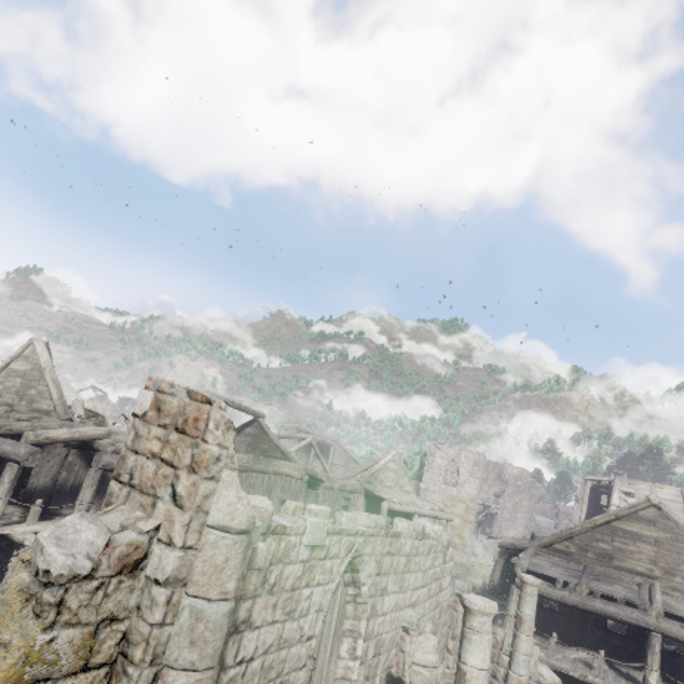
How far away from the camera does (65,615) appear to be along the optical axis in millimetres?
4098

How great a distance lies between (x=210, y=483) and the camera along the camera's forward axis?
16.4 feet

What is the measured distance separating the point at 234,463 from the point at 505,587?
27420 millimetres

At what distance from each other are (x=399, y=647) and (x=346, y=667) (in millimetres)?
2768

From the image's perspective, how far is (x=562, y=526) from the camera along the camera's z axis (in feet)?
213

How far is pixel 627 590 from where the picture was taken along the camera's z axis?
55.0 feet

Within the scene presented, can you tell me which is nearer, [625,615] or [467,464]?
[625,615]

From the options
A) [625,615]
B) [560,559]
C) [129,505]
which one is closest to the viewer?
[129,505]

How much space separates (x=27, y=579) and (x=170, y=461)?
1.53m

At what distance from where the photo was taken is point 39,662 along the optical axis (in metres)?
3.94

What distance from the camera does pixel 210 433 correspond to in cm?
500

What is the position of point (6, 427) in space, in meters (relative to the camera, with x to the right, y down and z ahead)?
(-10.83, 2.89, 15.59)

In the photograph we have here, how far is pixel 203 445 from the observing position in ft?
16.4

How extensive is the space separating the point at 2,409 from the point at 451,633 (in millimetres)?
18900

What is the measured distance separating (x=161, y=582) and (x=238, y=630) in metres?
2.10

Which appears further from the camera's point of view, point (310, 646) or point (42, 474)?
point (42, 474)

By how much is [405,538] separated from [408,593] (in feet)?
5.28

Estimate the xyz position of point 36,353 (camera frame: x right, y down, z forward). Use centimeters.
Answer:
(-1254, 63, 1985)

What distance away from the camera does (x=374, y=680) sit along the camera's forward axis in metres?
10.1

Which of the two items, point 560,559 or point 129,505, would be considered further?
point 560,559

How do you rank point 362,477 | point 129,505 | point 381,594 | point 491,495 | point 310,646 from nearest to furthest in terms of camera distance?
point 129,505, point 310,646, point 381,594, point 362,477, point 491,495

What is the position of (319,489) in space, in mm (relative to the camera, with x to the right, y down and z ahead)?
(-1332, 9413, 29289)

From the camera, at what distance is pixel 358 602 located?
9329mm
